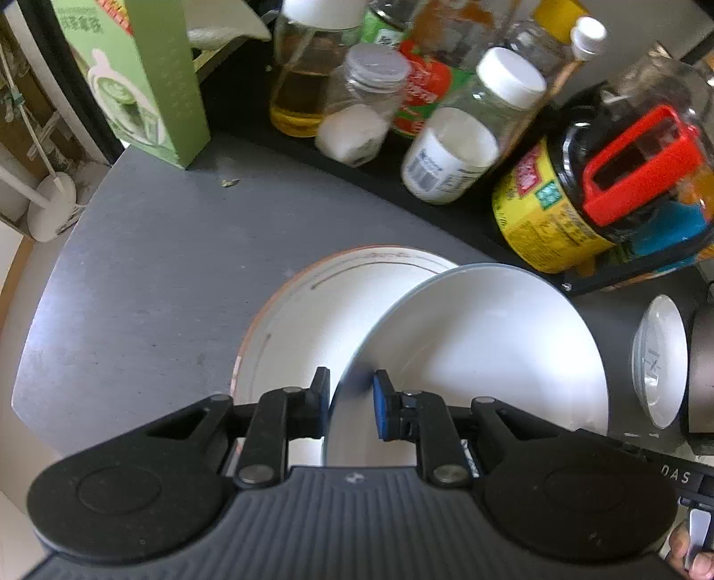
shallower of point 275,452 and point 237,84 = point 275,452
range to point 623,273 (centimeters) = 19
viewer distance to point 491,223 (centimeters) = 26
camera range to point 138,249 (centimeters) = 21
estimated depth of point 617,157 (centimeters) = 14
